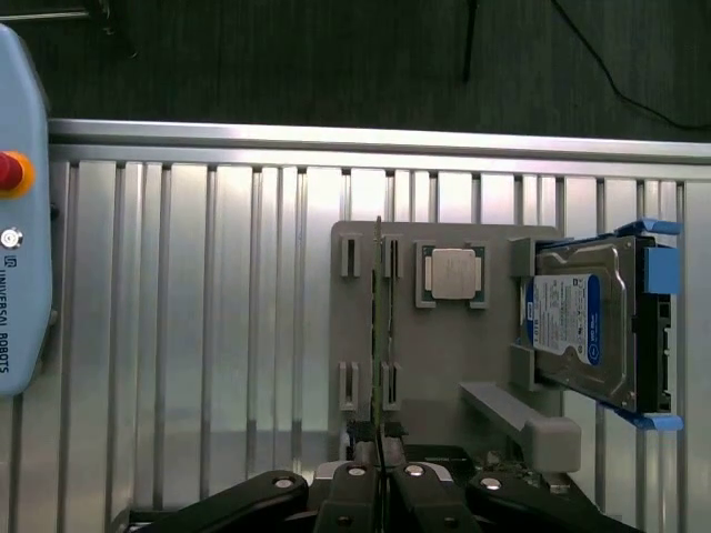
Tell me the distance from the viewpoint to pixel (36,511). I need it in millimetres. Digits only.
365

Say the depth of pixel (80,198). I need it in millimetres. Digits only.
378

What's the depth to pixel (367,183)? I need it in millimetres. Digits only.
396

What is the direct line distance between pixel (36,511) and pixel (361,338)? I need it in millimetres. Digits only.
310

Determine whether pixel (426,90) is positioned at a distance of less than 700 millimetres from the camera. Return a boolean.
false

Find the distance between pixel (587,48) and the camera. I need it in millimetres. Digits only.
1310

